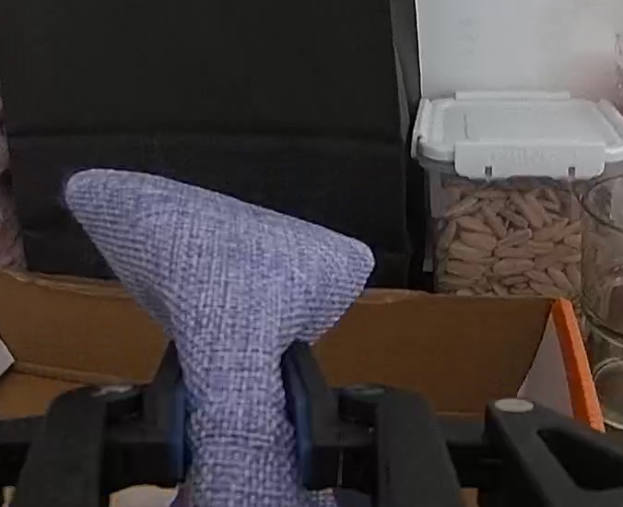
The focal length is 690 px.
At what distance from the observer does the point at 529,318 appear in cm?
29.9

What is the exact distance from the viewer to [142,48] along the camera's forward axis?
361mm

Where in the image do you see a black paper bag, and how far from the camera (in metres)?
[199,10], 0.343 metres

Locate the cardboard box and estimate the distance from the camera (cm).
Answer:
(421, 342), 31.5 cm

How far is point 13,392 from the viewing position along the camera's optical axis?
1.177ft

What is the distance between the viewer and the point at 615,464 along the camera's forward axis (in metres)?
0.077

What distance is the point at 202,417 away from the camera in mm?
110

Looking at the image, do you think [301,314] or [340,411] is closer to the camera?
[340,411]

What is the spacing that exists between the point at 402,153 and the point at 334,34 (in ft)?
0.222

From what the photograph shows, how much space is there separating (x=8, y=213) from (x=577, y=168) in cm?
37.9

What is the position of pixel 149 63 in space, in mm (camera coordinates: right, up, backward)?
(-89, 105, -363)

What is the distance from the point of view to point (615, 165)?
12.68 inches

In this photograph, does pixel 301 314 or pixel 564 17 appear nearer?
pixel 301 314

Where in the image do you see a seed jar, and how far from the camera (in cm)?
(509,202), 34.3 cm

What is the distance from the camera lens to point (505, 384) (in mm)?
317

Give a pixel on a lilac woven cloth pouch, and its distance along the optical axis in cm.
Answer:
[227,267], 13.3 cm

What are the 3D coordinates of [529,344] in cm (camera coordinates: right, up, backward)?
(10.1, -4.3, -30.5)

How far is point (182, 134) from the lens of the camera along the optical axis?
0.375 metres

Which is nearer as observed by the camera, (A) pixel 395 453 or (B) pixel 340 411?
(A) pixel 395 453

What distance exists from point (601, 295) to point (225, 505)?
245 mm

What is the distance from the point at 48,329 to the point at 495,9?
0.333 metres
